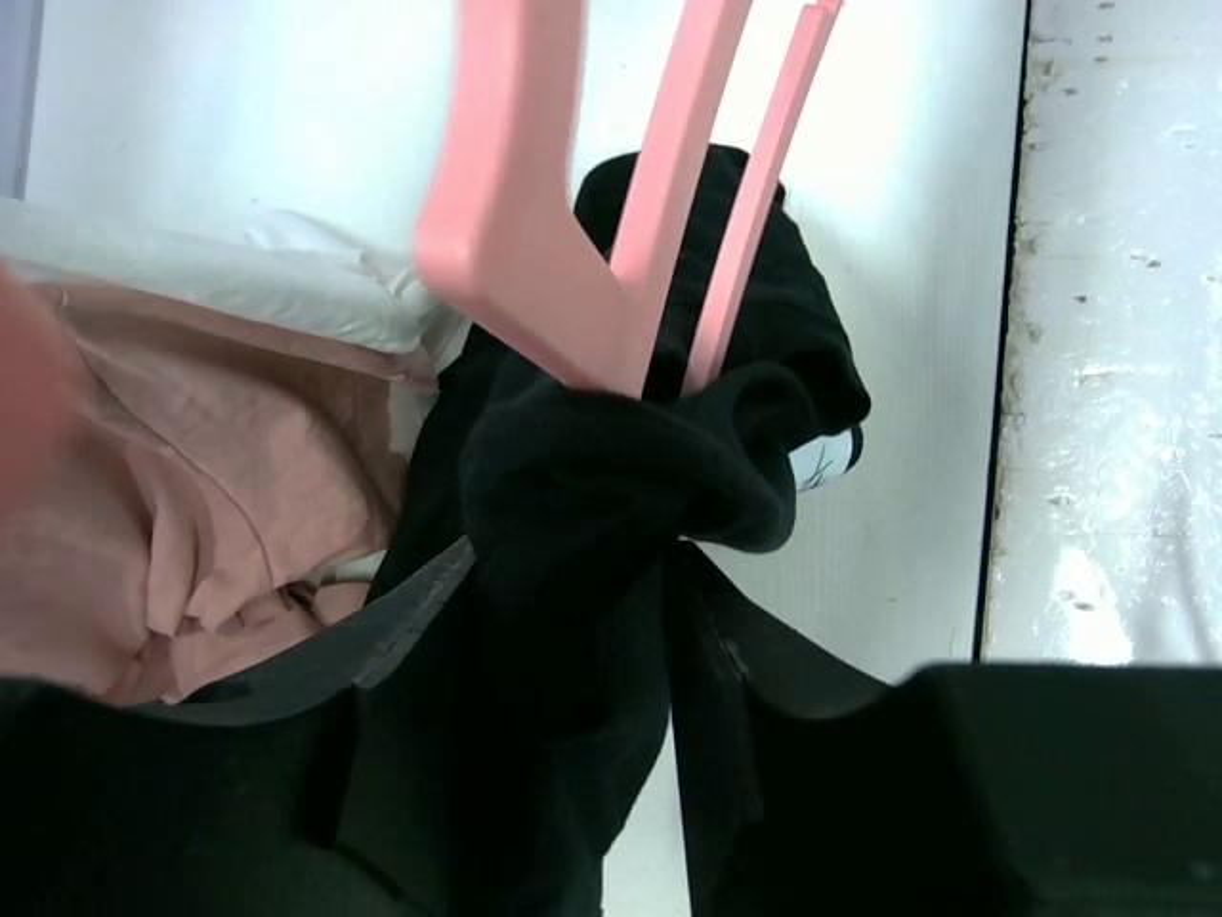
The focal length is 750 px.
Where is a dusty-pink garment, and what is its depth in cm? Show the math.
Pixel: (231, 469)
Opposite edges: (50, 481), (375, 551)
Size in pixels = √((375 − 50)² + (551 − 481)²) = 332 px
True size ≈ 16.3 cm
Depth = focal length × true size / size in pixels = 750 × 16.3 / 332 = 36.8 cm
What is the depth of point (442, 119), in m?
0.48
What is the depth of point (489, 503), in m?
0.12
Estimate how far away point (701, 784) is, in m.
0.10
